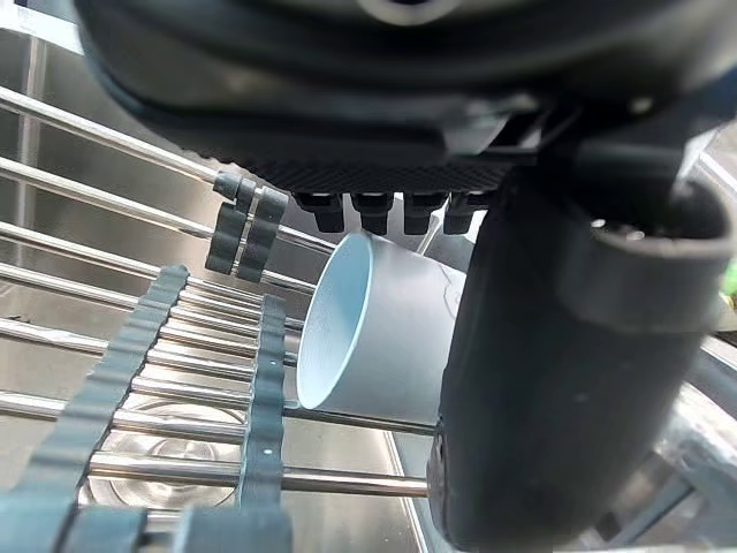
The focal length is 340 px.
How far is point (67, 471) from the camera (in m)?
0.086
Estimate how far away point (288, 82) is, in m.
0.045
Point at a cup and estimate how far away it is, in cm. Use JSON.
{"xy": [374, 346], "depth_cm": 10.7}
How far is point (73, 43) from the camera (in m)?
0.250
